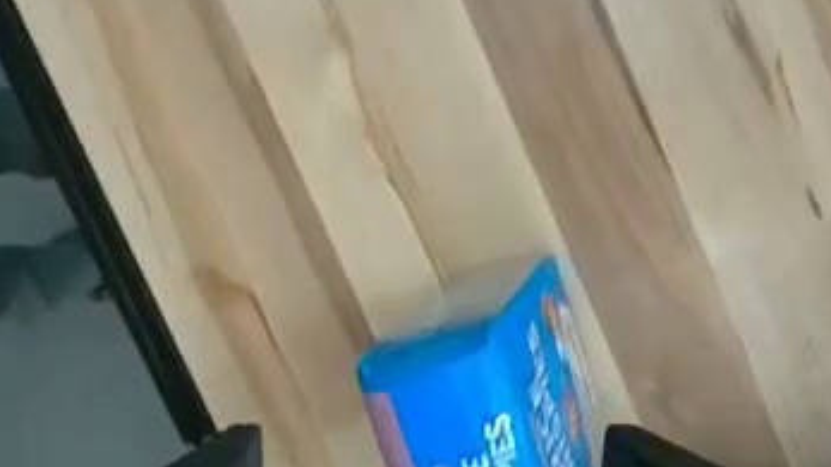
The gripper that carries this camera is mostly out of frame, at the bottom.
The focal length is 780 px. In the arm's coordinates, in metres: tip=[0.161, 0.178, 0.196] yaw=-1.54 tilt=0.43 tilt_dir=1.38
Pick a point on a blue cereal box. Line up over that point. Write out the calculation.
Blue cereal box: at (477, 396)
Spot straight below the gripper: (612, 243)
Error right in the picture ≈ -0.014 m
Error up in the picture ≈ -0.019 m
Picture right, in the arm's axes = (cos(yaw), sin(yaw)) = (cos(-1.54), sin(-1.54)) = (0.031, -1.000)
Picture up, in the arm's axes = (-sin(yaw), cos(yaw)) = (1.000, 0.031)
Move = error right * picture right + error up * picture up = -0.014 * (0.031, -1.000) + (-0.019) * (1.000, 0.031) = (-0.019, 0.013) m
New position = tip + move = (0.161, 0.178) + (-0.019, 0.013) = (0.142, 0.191) m
Distance to move = sqrt((-0.019)^2 + 0.013^2) = 0.023 m
Lined up to begin with (within 0.02 m)? 0.023 >= 0.02, so no
